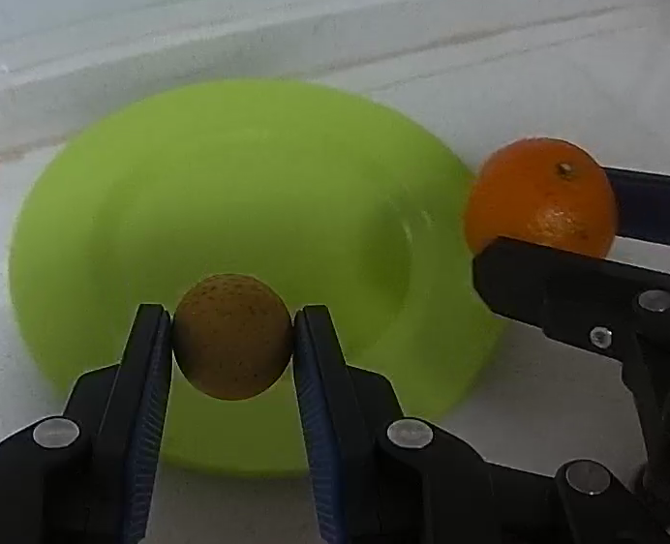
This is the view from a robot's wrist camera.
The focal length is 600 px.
1. Tell me the distance from the camera to the spot at column 456, row 99. Reply in plain English.
Looking through the camera, the spot at column 456, row 99 is about 0.367m away.
2. Compute the depth of the spot at column 482, row 93 in camera coordinates. Reply in plain English.
The distance between the lens and the spot at column 482, row 93 is 0.375m.
3. How far into the scene is the spot at column 548, row 458, counting from the camera? Reply in plain English.
The z-distance from the camera to the spot at column 548, row 458 is 0.223m.
4. I'd like the distance from the camera to the spot at column 145, row 213. Reply in plain English.
Seen from the camera, the spot at column 145, row 213 lies at a depth of 0.267m.
